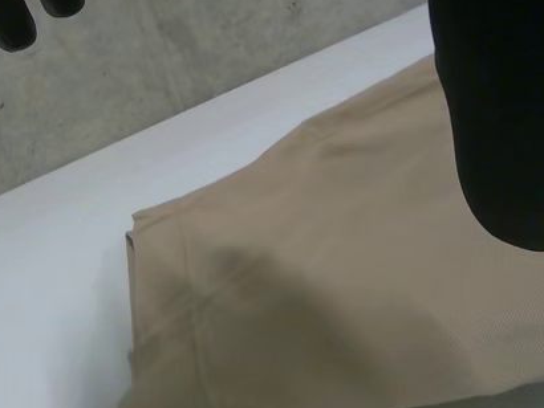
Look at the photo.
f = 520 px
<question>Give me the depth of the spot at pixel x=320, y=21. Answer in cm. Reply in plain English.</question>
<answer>The spot at pixel x=320, y=21 sits 76 centimeters from the camera.</answer>
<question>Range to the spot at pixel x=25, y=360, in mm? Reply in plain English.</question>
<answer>The distance between the lens and the spot at pixel x=25, y=360 is 368 millimeters.</answer>
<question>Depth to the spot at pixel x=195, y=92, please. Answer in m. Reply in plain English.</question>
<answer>The camera is separated from the spot at pixel x=195, y=92 by 0.70 meters.</answer>
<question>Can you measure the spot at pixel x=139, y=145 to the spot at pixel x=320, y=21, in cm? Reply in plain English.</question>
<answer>The straight-line distance between the spot at pixel x=139, y=145 and the spot at pixel x=320, y=21 is 33 centimeters.</answer>
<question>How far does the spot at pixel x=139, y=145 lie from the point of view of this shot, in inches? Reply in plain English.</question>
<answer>The camera is separated from the spot at pixel x=139, y=145 by 25 inches.</answer>
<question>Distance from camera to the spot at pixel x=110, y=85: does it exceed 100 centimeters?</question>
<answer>no</answer>
